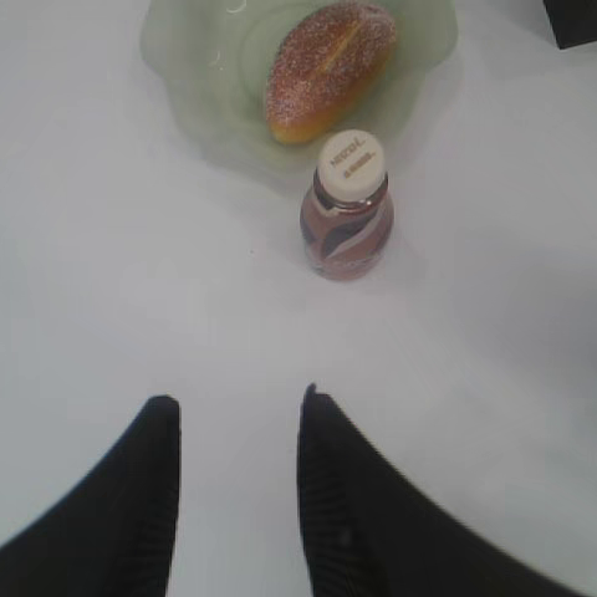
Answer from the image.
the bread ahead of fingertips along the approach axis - 33 centimetres
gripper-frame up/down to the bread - 7 centimetres up
